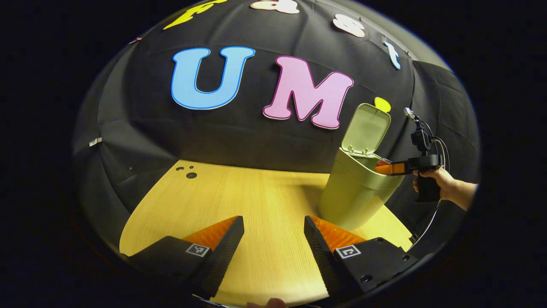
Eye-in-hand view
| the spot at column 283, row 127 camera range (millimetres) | 553 |
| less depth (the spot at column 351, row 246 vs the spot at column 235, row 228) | spot at column 351, row 246 |
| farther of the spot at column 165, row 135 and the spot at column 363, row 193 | spot at column 165, row 135 |
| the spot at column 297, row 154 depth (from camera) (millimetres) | 647 |
